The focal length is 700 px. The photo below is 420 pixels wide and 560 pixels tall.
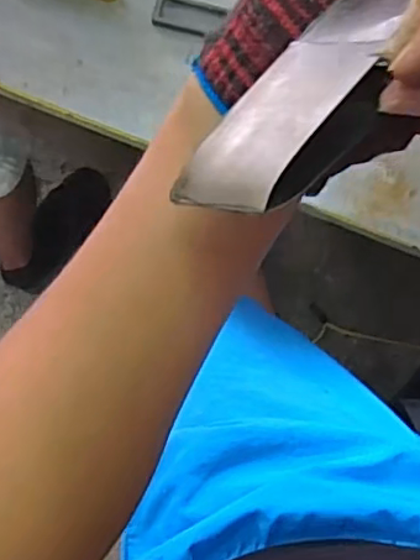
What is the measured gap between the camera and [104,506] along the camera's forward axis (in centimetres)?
29.3

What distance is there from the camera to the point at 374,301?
1.318 m

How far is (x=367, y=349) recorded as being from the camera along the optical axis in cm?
132.6

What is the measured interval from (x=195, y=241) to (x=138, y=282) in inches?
1.07

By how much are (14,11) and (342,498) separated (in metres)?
0.499

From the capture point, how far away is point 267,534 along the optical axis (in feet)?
1.483

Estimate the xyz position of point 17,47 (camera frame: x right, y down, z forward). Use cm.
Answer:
(-16.5, -20.1, 63.9)

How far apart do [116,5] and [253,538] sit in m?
0.468

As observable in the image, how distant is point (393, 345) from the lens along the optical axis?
132.1 centimetres

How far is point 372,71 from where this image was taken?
187 mm

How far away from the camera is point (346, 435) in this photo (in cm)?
51.1

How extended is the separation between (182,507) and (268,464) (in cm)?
6.8

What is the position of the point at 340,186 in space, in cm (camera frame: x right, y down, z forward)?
(11.5, -8.0, 59.9)

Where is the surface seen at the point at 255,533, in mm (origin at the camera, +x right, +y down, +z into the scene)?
(31, 168, 453)

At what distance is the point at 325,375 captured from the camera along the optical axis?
61.2cm

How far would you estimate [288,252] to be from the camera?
4.152 feet
